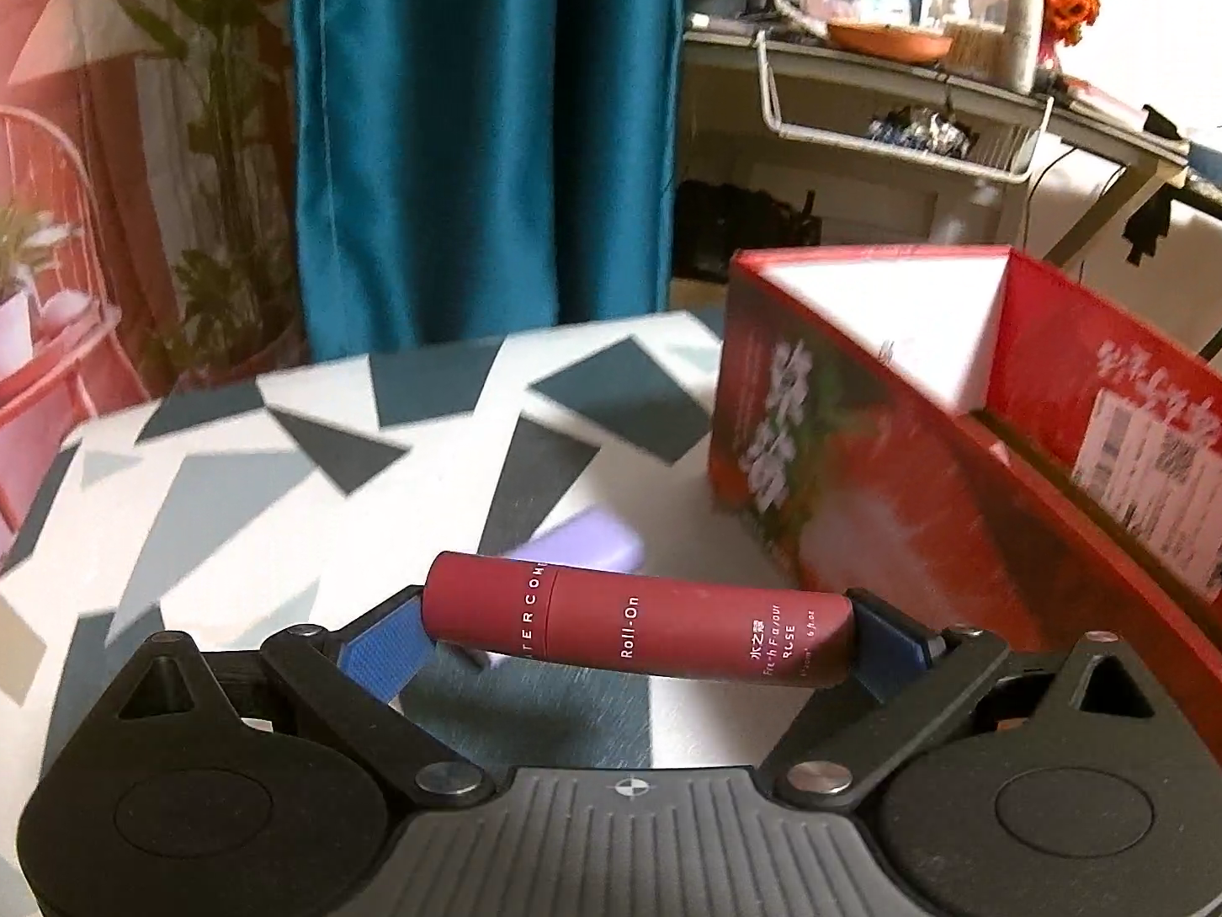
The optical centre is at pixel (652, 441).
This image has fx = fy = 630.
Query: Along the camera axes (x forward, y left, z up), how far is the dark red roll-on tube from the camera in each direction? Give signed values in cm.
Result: (12.6, -0.1, -3.8)
